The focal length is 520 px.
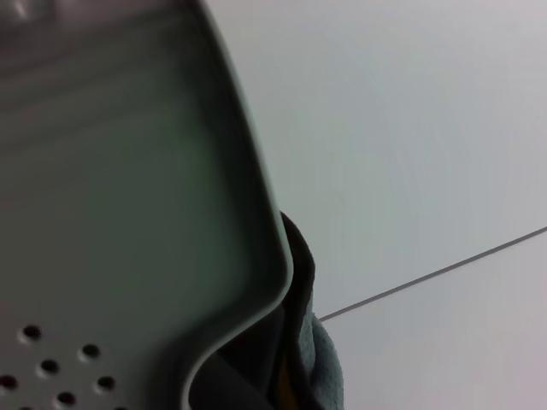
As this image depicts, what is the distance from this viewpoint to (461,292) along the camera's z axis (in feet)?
1.660

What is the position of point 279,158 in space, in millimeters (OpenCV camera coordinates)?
(10, -42, 449)

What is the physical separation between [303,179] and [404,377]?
0.728 feet

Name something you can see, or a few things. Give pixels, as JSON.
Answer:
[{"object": "towel", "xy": [318, 363]}, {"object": "box wall", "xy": [129, 231]}]

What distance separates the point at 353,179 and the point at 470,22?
0.573 feet

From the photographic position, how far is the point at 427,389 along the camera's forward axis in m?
0.516

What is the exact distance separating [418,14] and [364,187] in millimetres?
158

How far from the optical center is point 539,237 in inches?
20.23

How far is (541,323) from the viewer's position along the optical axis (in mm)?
531

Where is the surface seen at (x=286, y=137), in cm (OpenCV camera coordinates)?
(1.6, -6.0, 44.8)

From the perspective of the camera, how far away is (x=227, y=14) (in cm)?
42.6

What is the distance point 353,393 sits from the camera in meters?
0.501

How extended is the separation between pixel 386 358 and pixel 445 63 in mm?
279

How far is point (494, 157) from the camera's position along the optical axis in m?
0.488

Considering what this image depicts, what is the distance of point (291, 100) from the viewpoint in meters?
0.445
